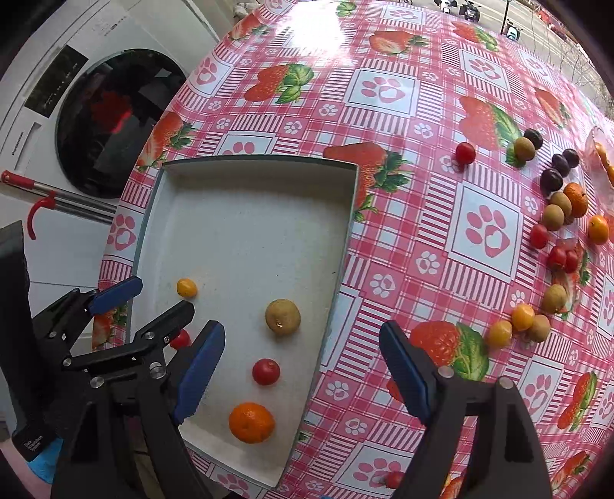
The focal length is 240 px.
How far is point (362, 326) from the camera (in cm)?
17.5
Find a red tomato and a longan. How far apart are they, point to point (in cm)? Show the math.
Red tomato: pixel (266, 371), depth ≈ 17.0 cm
Longan: pixel (283, 317), depth ≈ 16.5 cm
Difference in the image plane ≈ 4.9 cm
Depth difference = 17.0 - 16.5 = 0.5 cm
Distance = √(difference in the image plane² + depth difference²) = √(4.9² + 0.5²) = 4.9 cm
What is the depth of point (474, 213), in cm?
15.9
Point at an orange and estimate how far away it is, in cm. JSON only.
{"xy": [251, 422], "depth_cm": 15.6}
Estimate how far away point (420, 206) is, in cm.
17.3
